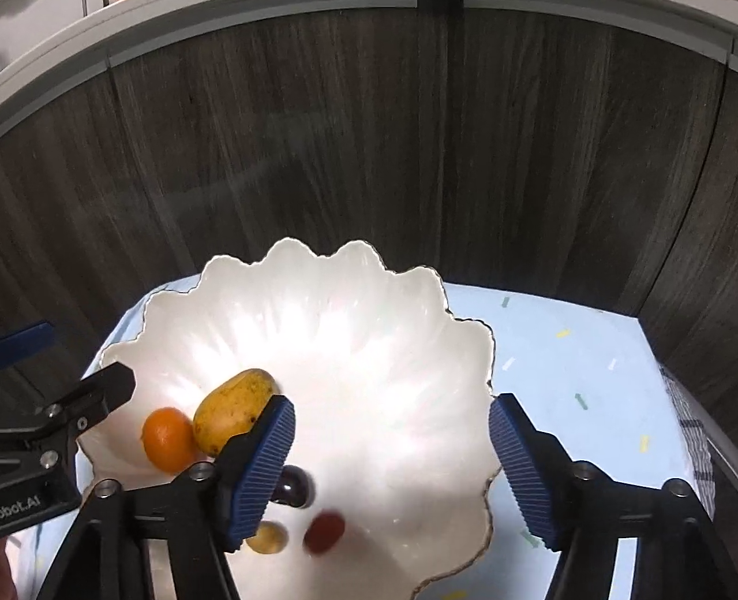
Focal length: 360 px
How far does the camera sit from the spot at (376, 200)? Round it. 21 inches
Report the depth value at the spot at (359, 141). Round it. 18 inches
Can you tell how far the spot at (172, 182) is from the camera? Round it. 15 inches
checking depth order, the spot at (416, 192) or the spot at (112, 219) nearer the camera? The spot at (112, 219)
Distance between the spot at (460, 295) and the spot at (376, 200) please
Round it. 11 inches
